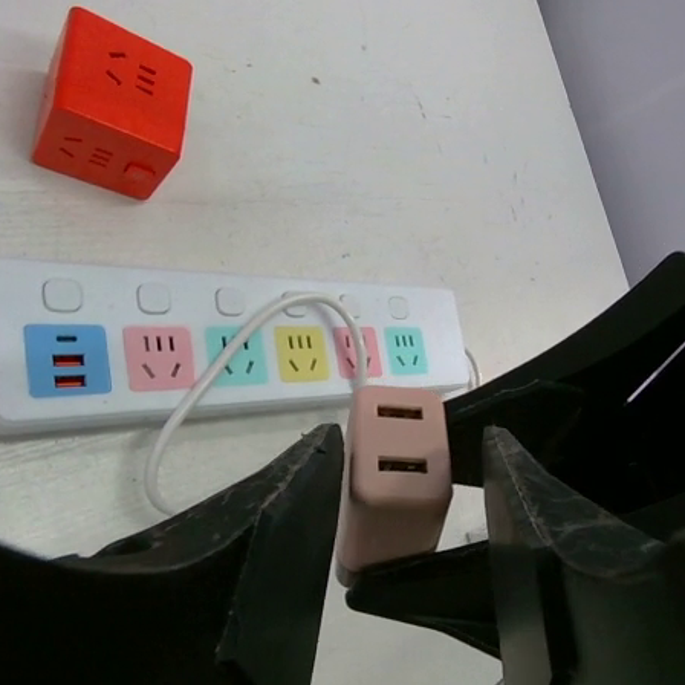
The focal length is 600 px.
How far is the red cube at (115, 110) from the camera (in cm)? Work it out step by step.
True size ~ 7.9 cm
Endpoints: (90, 182), (141, 37)
Size in pixels = sqrt((141 - 90)**2 + (182 - 37)**2) = 154 px
Distance = focal length * true size / size in pixels = 600 * 7.9 / 154 = 30.8 cm
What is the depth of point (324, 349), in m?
0.377
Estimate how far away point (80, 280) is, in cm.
28.8
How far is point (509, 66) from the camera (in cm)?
65.7
